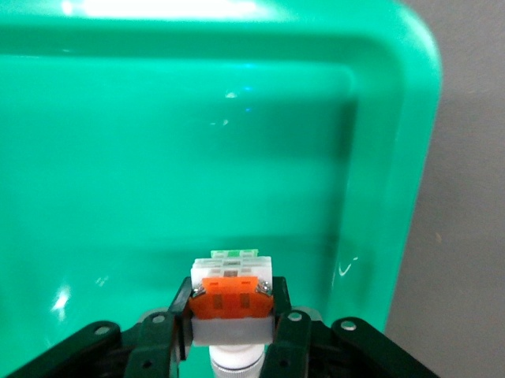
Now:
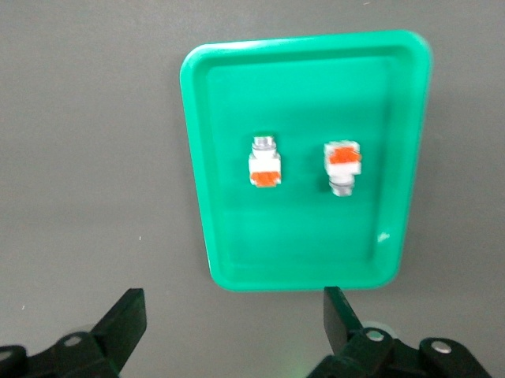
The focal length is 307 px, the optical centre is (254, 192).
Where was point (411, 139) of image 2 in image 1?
[383, 253]
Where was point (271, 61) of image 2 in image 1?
[75, 54]
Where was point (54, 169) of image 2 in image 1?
out of view
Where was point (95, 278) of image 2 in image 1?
out of view
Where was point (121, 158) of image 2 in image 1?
out of view
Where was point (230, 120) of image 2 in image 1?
[9, 174]
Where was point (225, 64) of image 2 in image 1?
out of view
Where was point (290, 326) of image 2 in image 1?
out of view
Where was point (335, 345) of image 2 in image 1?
on the gripper
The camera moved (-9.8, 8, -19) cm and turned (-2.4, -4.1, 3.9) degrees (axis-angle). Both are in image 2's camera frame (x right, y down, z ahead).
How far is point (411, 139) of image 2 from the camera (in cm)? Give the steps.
In image 1: (383, 253)
Lens distortion: small
Corrected for the turn = (383, 253) rotated by (2.4, 4.1, -3.9) degrees = (412, 232)
Shift in y = 232 - 139 = 93 px
Pixels from centre = 232 - 192 = 40 px
Depth = (focal length * move down - pixels from centre * move ahead) / shift = (307 * 8 - 40 * (-19)) / 93 = (2456 - (-760)) / 93 = 3216 / 93 = 34.6 cm
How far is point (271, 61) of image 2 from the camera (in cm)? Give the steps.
In image 1: (75, 54)
Lens distortion: small
Corrected for the turn = (75, 54) rotated by (2.4, 4.1, -3.9) degrees = (91, 56)
Shift in x = 91 - 271 = -180 px
Pixels from centre = 91 - 254 = -163 px
Depth = (focal length * move right - pixels from centre * move ahead) / shift = (307 * (-9.8) - (-163) * (-19)) / (-180) = (-3008.6 - 3097) / (-180) = -6105.6 / (-180) = 33.9 cm
